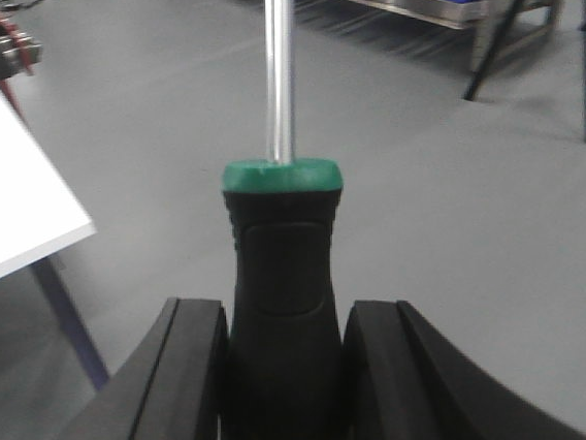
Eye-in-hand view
Input: Give me the depth of pixel x=205, y=134. Answer in meters. Use a full sentence.
Output: The z-distance from the camera to pixel x=205, y=134 is 2.22 m.
Input: I want to know how far pixel x=410, y=213 is from the camera. Answer in meters. Use a full sentence.
Output: The estimated depth of pixel x=410, y=213 from the camera is 1.72 m.
Input: how far is it pixel x=359, y=95 to pixel x=21, y=160
Answer in meters. Use a full sentence.
Output: distance from pixel x=359, y=95 to pixel x=21, y=160 is roughly 1.81 m
Input: Verify: pixel x=359, y=95 has smaller depth from the camera than pixel x=209, y=216. (yes/no)
Output: no
Input: I need the actual distance from pixel x=209, y=216 to pixel x=410, y=213, not the on-screen one. Answer in meters. Use a full sentence.
Output: The vector from pixel x=209, y=216 to pixel x=410, y=213 has a length of 0.69 m.
Input: Which has more distance from the camera: pixel x=431, y=122 or pixel x=18, y=40? Use a full sentence.
Output: As for pixel x=18, y=40 and pixel x=431, y=122, the farther away is pixel x=431, y=122.
